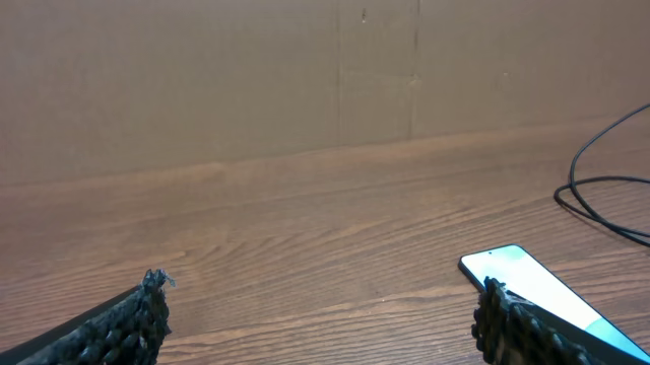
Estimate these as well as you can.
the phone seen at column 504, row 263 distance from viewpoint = 33.8 cm
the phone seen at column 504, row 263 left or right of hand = Right
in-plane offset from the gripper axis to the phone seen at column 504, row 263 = Right 18.4 cm; down 15.1 cm
